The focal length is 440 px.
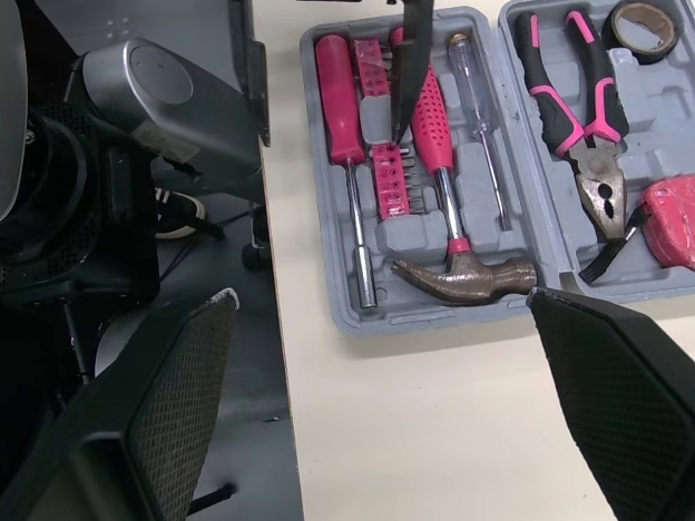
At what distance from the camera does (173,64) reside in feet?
1.272

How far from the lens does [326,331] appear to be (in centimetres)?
24.1

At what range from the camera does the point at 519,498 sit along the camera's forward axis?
21.3cm

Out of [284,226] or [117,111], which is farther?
[117,111]

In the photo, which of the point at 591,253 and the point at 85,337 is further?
the point at 85,337

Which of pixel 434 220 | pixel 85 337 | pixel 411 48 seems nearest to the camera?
pixel 411 48

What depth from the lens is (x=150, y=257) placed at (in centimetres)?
33.1

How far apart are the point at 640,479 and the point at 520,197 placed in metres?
0.198

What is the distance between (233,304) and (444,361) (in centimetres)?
15.9

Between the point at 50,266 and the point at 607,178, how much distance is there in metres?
0.339

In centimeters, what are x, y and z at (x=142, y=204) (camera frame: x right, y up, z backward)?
(-14.8, 4.0, -31.4)

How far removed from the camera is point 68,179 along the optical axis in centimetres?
27.0

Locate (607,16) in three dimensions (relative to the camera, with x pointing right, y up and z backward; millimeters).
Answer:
(168, 158, -278)

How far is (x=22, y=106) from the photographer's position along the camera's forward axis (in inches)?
8.49

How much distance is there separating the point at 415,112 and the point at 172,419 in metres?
0.235

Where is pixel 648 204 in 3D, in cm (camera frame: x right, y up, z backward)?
(16.7, 3.1, -23.8)

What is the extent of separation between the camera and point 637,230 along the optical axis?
0.244m

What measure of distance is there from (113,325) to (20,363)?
6.2 centimetres

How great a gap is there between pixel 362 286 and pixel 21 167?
0.598 ft

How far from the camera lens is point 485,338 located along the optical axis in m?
0.235

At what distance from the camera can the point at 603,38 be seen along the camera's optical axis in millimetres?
280

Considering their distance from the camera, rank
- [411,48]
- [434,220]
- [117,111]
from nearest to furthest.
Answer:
[411,48]
[434,220]
[117,111]
